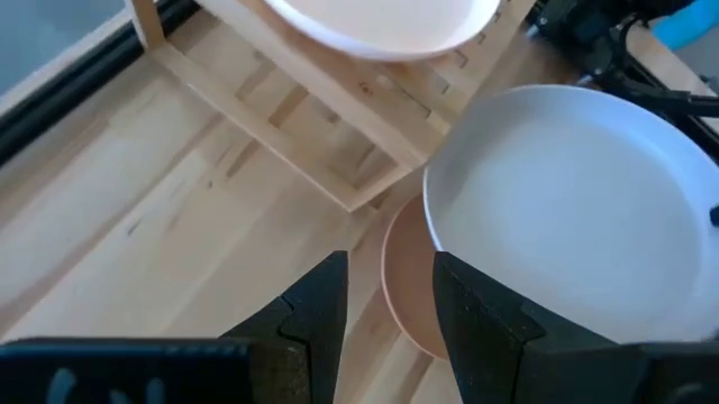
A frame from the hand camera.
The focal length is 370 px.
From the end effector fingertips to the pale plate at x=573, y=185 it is 28 centimetres.
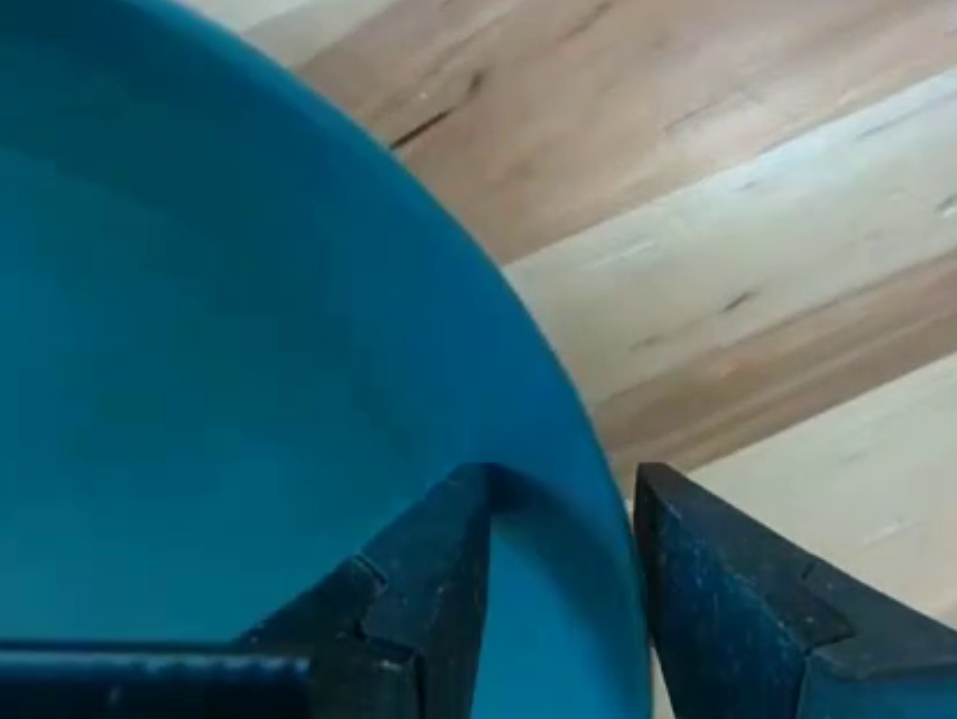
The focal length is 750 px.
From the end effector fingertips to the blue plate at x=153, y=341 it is 7 centimetres.
